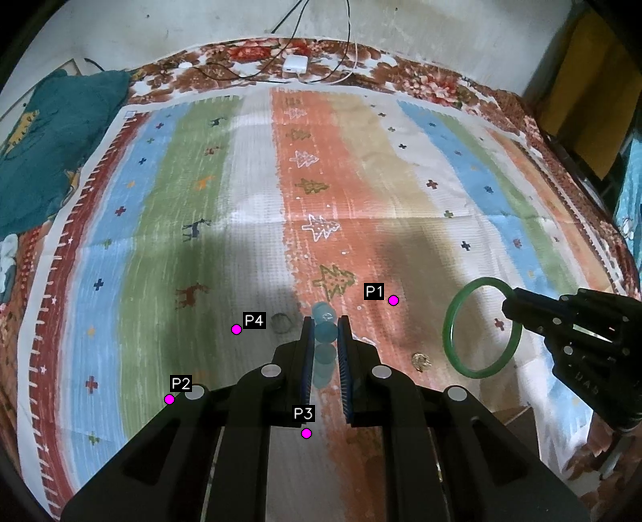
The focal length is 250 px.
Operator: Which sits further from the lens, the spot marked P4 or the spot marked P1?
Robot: The spot marked P1.
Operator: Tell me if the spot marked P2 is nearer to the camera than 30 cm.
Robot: Yep.
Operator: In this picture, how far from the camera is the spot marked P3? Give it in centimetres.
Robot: 16.4 cm.
